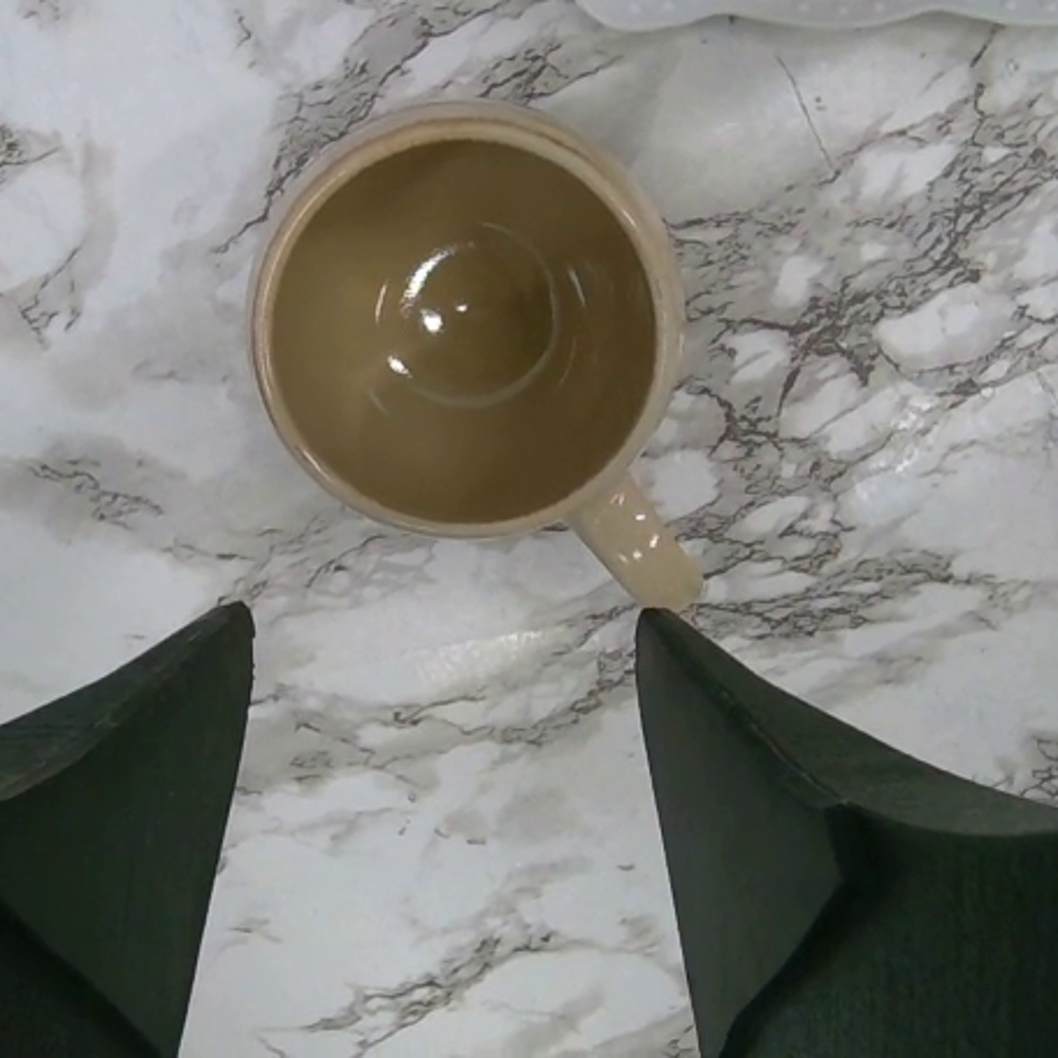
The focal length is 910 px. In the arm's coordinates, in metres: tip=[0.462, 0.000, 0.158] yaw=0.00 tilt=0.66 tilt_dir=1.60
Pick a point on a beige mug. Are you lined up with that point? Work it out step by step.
Beige mug: pixel (467, 286)
Spot straight below the gripper: (456, 551)
Offset right in the image ≈ 0.000 m
Offset up in the image ≈ 0.058 m
Image right, in the arm's axes = (cos(yaw), sin(yaw)) = (cos(0.00), sin(0.00)) = (1.000, 0.000)
Image up, in the arm's axes = (-sin(yaw), cos(yaw)) = (0.000, 1.000)
Move = offset right × image right + offset up × image up = 0.000 × (1.000, 0.000) + 0.058 × (0.000, 1.000) = (0.000, 0.058) m
Target = tip + move = (0.462, 0.000) + (0.000, 0.058) = (0.462, 0.058) m
Length of the move = √(0.000² + 0.058²) = 0.058 m
Lined up (within 0.02 m)? 0.058 ≥ 0.02, so no
